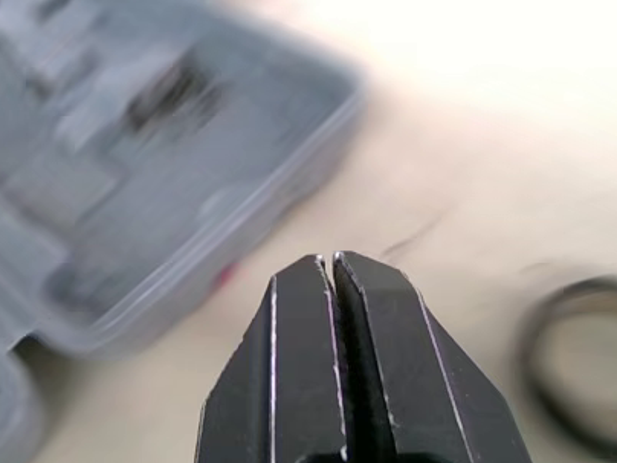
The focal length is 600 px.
Given 10 centimetres, is the black tape roll at (x=613, y=446) nearer the camera than that? Return JSON.
Answer:
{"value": false}
camera to the surface at (x=403, y=292) distance pls
Give it in cm. Return JSON.
Answer:
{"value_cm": 7.8}
Which object has the greater depth, the surface at (x=268, y=263) or the surface at (x=182, y=63)? Return JSON.
Answer:
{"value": "surface at (x=182, y=63)"}
Depth to the surface at (x=414, y=178), please. Give it in cm. Return JSON.
Answer:
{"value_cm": 19.3}
How long would a straight line from the black tape roll at (x=613, y=446) to the surface at (x=568, y=411) be in cm? Return JSON.
Answer:
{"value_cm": 1.2}
